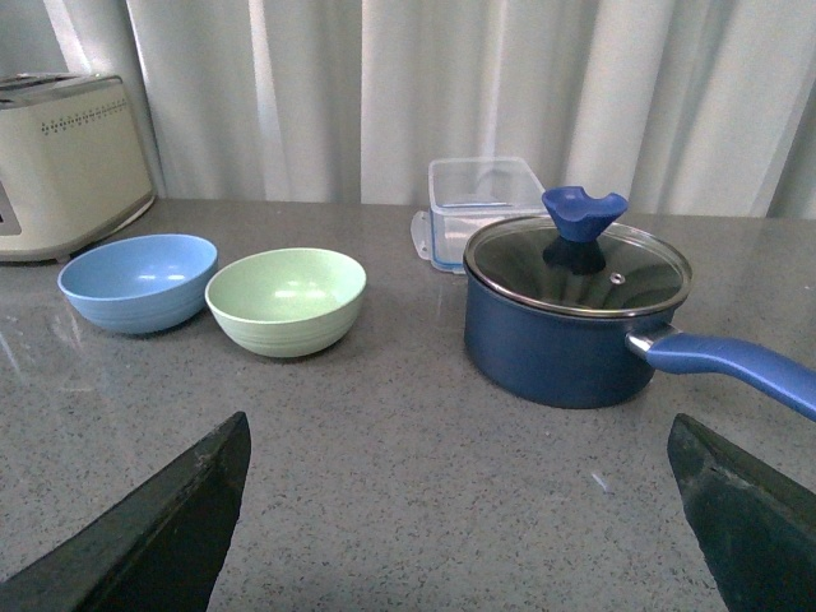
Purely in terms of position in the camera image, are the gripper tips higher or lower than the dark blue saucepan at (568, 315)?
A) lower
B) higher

A)

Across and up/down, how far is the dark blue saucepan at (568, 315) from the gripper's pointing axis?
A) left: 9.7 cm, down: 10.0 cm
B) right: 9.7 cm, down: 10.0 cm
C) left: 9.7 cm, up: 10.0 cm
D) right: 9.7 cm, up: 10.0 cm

B)

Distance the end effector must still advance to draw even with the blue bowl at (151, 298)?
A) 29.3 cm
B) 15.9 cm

A)

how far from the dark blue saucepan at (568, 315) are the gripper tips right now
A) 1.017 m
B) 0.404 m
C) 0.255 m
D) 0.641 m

C)

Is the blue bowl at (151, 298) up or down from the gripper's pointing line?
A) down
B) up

A)

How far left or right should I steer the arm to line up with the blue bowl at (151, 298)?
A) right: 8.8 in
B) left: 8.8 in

B)

